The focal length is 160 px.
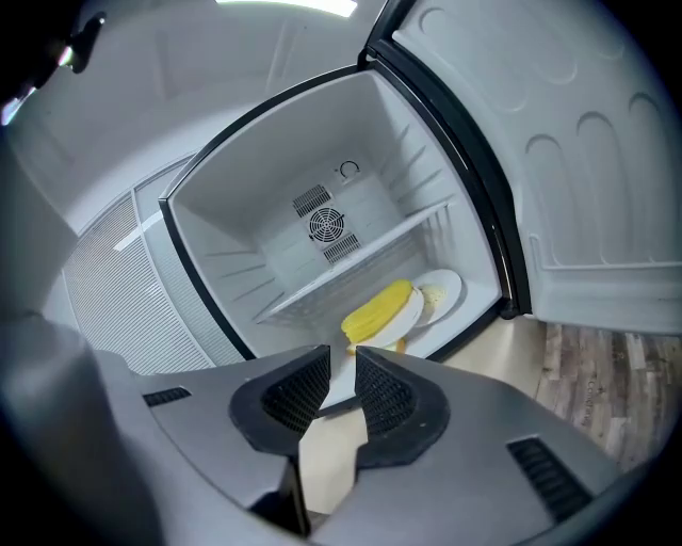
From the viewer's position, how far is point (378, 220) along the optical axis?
0.37m

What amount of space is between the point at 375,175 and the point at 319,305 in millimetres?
351

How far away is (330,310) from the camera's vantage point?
1.328 ft

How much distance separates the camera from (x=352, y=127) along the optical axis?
0.25 meters

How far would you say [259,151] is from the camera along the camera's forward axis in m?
0.20

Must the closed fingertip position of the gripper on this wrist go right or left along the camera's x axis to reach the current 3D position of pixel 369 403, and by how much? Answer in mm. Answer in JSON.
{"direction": "right", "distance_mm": 24}

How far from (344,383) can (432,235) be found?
0.32 meters

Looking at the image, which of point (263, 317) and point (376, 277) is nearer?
point (263, 317)

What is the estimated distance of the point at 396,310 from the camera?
0.27 m

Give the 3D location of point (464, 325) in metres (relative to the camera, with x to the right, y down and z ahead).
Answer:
(0.184, 0.086, 0.202)

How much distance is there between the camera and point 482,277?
0.714 feet

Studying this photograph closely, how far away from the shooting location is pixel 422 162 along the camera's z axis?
20.2 centimetres

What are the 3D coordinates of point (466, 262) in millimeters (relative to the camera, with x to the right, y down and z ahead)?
(215, -11, 240)

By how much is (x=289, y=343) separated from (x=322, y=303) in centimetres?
15.2

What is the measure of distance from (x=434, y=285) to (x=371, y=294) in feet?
0.51

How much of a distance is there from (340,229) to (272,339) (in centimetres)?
27.0

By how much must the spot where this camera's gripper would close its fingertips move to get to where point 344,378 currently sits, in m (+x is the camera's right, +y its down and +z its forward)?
(0.011, 0.134, 0.139)

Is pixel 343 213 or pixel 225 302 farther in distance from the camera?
pixel 343 213

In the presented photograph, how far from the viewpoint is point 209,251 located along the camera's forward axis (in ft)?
0.68

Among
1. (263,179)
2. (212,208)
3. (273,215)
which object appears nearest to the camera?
(212,208)

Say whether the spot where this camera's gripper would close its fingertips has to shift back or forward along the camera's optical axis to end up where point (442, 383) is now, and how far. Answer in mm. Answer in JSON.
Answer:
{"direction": "back", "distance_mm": 50}

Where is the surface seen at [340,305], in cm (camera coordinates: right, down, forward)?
(-0.5, 9.3, 40.3)

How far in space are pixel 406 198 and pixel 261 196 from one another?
1.021 ft

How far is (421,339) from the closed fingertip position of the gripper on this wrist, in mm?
185

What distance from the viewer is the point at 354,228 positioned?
37.3 cm

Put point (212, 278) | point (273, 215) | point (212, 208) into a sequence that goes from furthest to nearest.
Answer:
1. point (273, 215)
2. point (212, 208)
3. point (212, 278)

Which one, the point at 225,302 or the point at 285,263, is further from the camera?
the point at 285,263
